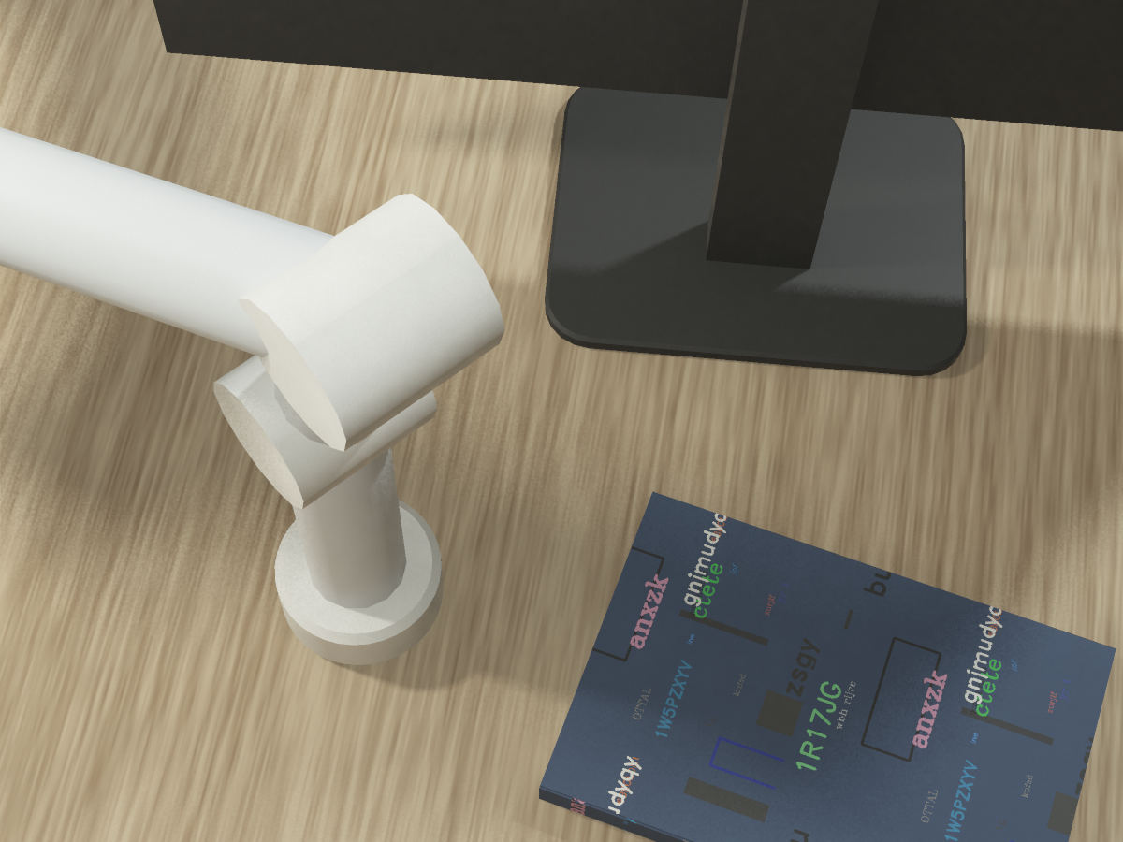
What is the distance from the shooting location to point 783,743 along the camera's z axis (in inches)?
34.39

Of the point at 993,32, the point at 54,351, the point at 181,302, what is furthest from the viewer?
the point at 54,351

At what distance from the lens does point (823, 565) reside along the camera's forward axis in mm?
915

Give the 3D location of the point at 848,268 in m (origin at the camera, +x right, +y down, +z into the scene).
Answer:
(0.151, -0.080, 1.001)

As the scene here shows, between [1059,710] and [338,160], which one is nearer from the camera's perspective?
[1059,710]

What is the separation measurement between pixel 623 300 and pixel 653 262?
0.094 feet

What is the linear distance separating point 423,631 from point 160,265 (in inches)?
12.76

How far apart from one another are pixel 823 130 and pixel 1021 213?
0.189m

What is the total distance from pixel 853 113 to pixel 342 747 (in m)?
0.445

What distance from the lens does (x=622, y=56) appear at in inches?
35.42

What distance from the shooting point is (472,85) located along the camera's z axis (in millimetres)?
1064

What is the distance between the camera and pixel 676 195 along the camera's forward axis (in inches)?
40.19

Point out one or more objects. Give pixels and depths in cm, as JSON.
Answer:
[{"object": "book", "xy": [818, 701], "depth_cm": 88.3}]

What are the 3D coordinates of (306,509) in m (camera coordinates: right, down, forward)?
(-0.106, 0.037, 0.793)

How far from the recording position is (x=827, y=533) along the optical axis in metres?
0.942

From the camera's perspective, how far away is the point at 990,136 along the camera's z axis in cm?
105.5

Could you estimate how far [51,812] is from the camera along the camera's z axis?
2.856 feet
